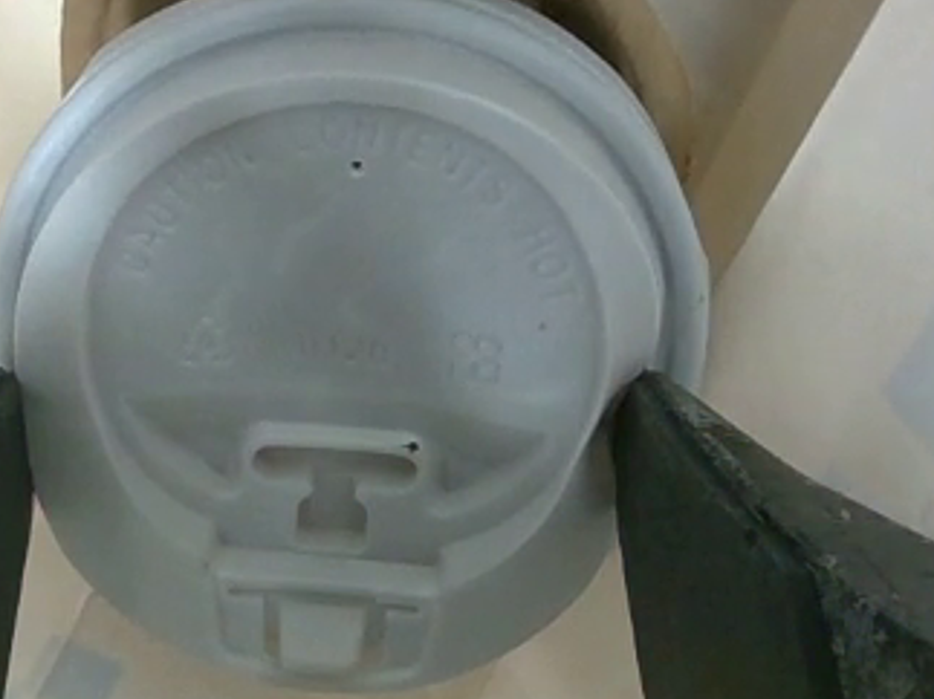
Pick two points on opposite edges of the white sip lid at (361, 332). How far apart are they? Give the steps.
Real size ≈ 7.3 cm
Edges: (29, 158), (605, 460)
Size in pixels = √((605 - 29)² + (460 - 158)²) = 650 px
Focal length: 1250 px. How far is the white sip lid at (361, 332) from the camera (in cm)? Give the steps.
Distance from the camera = focal length · real size / size in pixels = 1250 · 7.3 / 650 = 14.0 cm
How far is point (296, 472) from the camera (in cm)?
14.6
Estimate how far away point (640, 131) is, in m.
0.135
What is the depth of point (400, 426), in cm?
14.3
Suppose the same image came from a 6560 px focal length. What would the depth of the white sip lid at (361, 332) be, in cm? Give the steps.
Distance from the camera = focal length · real size / size in pixels = 6560 · 7.3 / 650 = 73.7 cm
